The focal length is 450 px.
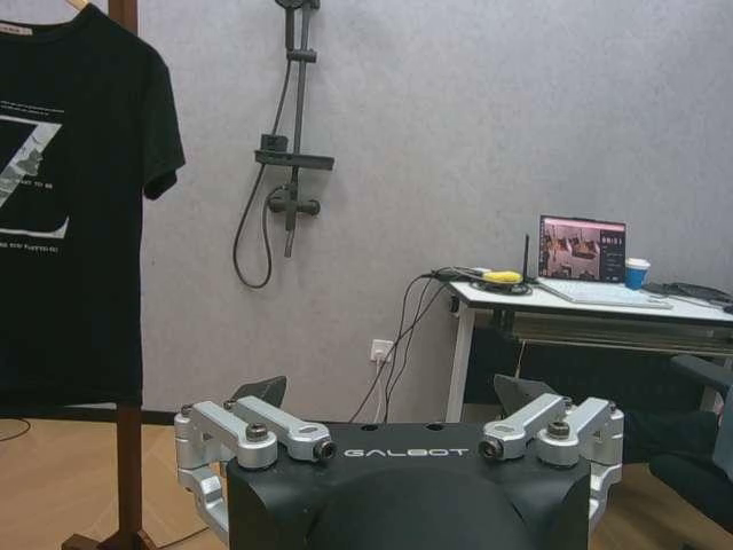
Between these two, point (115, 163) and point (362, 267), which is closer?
point (115, 163)

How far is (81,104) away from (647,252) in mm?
1967

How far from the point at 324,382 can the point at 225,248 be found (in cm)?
66.6

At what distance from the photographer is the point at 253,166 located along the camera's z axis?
66.42 inches

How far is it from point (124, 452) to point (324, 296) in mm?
926

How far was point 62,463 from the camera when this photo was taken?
156.0cm

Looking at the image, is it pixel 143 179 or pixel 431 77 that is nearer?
pixel 143 179

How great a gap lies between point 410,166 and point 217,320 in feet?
3.16

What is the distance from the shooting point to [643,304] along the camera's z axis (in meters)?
1.41

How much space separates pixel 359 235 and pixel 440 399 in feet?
2.47

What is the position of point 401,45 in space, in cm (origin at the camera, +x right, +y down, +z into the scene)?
(12.2, -86.2, 164.3)

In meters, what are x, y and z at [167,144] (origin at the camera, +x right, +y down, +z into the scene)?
(-0.367, -0.250, 0.824)

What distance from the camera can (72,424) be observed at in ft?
5.93

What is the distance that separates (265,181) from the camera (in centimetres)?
169.3

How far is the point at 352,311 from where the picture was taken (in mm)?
1810

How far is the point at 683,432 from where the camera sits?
3.761 ft

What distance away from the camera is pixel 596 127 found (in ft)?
5.70

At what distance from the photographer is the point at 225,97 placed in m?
1.64

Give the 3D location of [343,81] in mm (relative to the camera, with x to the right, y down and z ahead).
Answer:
(-92, -731, 1654)

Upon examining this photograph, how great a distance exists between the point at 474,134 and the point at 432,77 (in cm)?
26.4
